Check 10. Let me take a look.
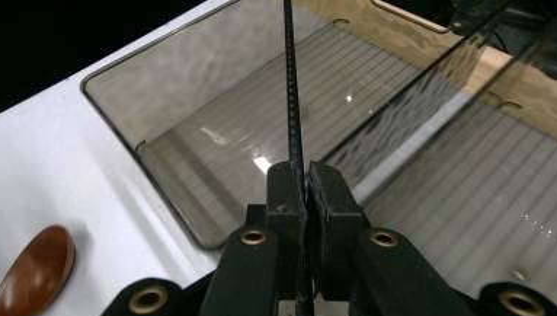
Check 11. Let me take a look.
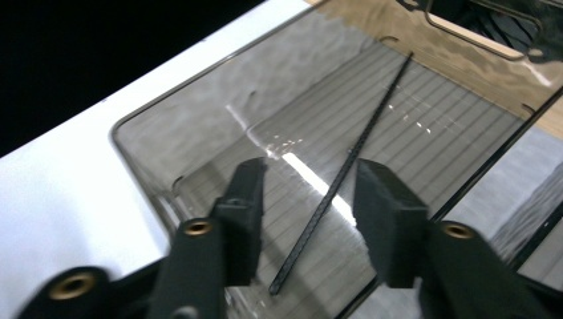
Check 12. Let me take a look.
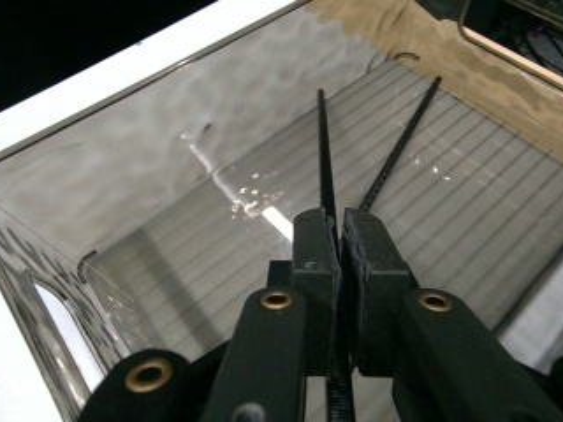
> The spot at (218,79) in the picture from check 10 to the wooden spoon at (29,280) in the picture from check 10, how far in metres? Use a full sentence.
The distance separating the spot at (218,79) in the picture from check 10 and the wooden spoon at (29,280) in the picture from check 10 is roughly 0.201 m.
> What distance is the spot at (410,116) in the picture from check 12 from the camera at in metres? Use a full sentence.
The distance between the lens and the spot at (410,116) in the picture from check 12 is 0.233 m.
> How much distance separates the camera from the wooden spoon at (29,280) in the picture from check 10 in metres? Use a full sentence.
Relative to the camera, the wooden spoon at (29,280) in the picture from check 10 sits at a depth of 0.195 m.
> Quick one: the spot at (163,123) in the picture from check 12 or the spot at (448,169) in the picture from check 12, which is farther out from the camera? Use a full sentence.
Of the spot at (448,169) in the picture from check 12 and the spot at (163,123) in the picture from check 12, the more remote from the camera is the spot at (448,169) in the picture from check 12.
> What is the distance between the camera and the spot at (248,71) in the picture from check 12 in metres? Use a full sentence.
The spot at (248,71) in the picture from check 12 appears at a camera distance of 0.192 m.
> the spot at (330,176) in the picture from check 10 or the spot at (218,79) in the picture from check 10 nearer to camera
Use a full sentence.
Depth-wise, of the spot at (330,176) in the picture from check 10 and the spot at (218,79) in the picture from check 10, the nearer is the spot at (330,176) in the picture from check 10.
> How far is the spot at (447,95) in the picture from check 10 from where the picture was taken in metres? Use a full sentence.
Looking through the camera, the spot at (447,95) in the picture from check 10 is about 0.247 m away.
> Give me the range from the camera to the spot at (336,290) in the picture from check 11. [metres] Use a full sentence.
Seen from the camera, the spot at (336,290) in the picture from check 11 lies at a depth of 0.174 m.
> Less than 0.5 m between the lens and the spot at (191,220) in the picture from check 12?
yep
